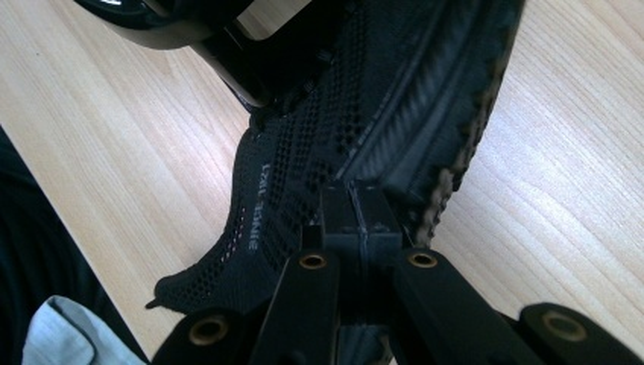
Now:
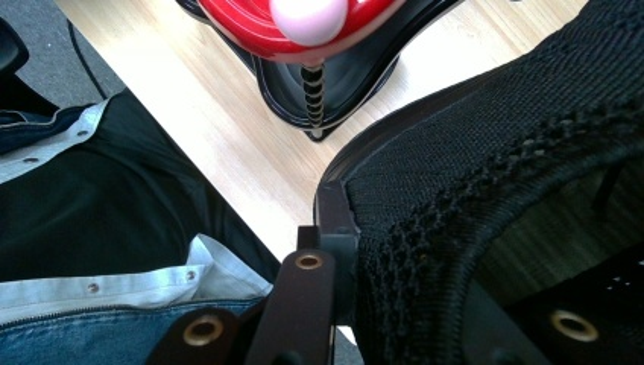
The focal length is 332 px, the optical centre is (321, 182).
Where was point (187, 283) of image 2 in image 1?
out of view
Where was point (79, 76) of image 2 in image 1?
hidden
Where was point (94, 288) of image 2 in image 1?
out of view
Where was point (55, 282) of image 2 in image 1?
out of view
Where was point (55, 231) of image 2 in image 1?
out of view
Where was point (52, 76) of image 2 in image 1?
hidden
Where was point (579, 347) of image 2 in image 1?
on the gripper
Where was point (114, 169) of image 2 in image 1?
out of view
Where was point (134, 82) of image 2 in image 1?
out of view
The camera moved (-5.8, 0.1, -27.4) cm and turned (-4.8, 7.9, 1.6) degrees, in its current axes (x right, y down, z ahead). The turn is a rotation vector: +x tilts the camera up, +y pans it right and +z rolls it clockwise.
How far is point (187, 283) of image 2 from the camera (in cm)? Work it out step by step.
In image 1: out of view, so can't triangulate
Depth: about 46.3 cm
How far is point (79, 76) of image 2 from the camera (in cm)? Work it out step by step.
In image 1: hidden, so can't triangulate
Depth: about 105.6 cm
